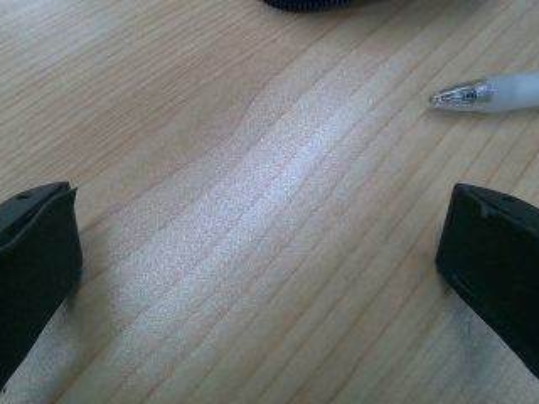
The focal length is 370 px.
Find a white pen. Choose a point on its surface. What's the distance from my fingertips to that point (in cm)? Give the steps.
Where the fingertips would meet: at (266, 226), depth: about 11.4 cm
White pen: at (517, 90), depth: about 10.8 cm
Ahead = object depth - fingertip depth = 10.8 - 11.4 = -0.6 cm
Right of the fingertips: about 7.5 cm
Down from the fingertips: about -4.1 cm
Straight-line distance = sqrt(ahead^2 + right^2 + down^2) = sqrt((-0.6)^2 + 7.5^2 + (-4.1)^2) = 8.6 cm
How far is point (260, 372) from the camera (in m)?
0.086
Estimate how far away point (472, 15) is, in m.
0.133
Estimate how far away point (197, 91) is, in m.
0.118
